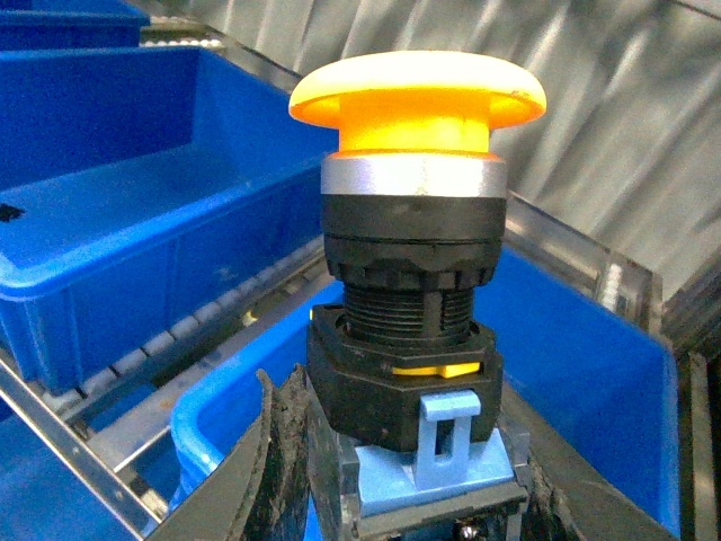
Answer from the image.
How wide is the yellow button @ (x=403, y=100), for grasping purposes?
1.4 centimeters.
